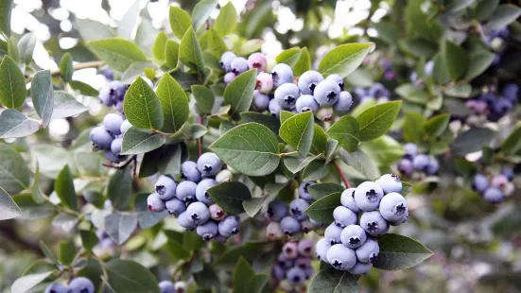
Q: The blueberry cluster located at column 287, row 90 and the ripe blue blueberry located at column 368, row 196: distance? Roughly is fine. Tell me briefly.
A: approx 8 centimeters
Q: For this image, determine the depth of the blueberry cluster located at column 287, row 90. Roughly is fine. Tell me briefly.
A: Maybe 43 centimeters.
Q: i need the depth for the green leaf located at column 249, row 149
Roughly is fine. Tell me briefly.
A: The green leaf located at column 249, row 149 sits about 41 centimeters away.
Q: Please report the distance between the lens and the ripe blue blueberry located at column 368, row 196. Roughly is fine. Tell me briefly.
A: Around 39 centimeters.
Q: Is pixel column 344, row 239 more than 20 centimeters from where the picture was taken? Return a boolean.
A: true
Q: distance the green leaf located at column 249, row 149 and pixel column 344, row 239
Roughly is fine. Tell me briefly.
A: They're about 7 centimeters apart.
Q: Tell me the distance from the viewpoint to pixel column 205, row 188. Roughly is fine. Tell me briefly.
A: Somewhere near 43 centimeters.
Q: What distance is pixel column 135, row 129 from the camera at? Roughly is fine. Tell me briefly.
A: Its depth is about 42 centimeters.
